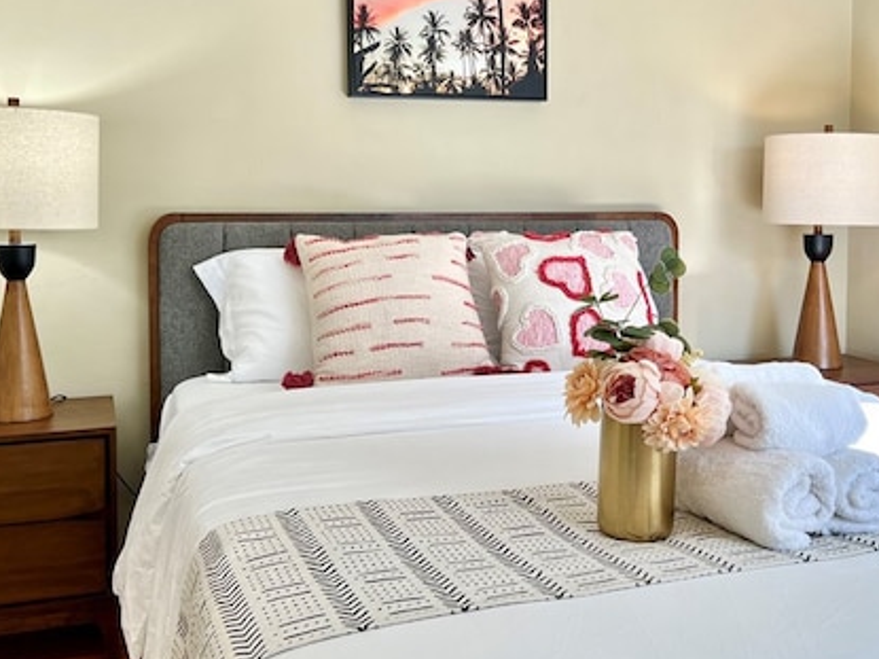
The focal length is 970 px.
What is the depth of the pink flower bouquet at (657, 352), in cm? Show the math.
Edge pixels: (669, 248), (669, 452)
Actual size: about 29.5 cm
Apparent size = 452 - 248 = 204 px
Distance = focal length * actual size / apparent size = 970 * 29.5 / 204 = 140.3 cm
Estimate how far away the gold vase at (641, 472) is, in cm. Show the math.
Edge pixels: (639, 425), (634, 542)
Actual size: about 16.6 cm
Apparent size = sqrt((639 - 634)^2 + (542 - 425)^2) = 117 px
Distance = focal length * actual size / apparent size = 970 * 16.6 / 117 = 137.6 cm
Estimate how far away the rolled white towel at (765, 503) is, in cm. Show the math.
Edge pixels: (675, 479), (835, 510)
Actual size: about 23.2 cm
Apparent size = sqrt((835 - 675)^2 + (510 - 479)^2) = 163 px
Distance = focal length * actual size / apparent size = 970 * 23.2 / 163 = 138.1 cm
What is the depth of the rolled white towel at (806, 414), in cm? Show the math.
Edge pixels: (729, 419), (866, 419)
Actual size: about 21.1 cm
Apparent size = 866 - 729 = 137 px
Distance = focal length * actual size / apparent size = 970 * 21.1 / 137 = 149.4 cm
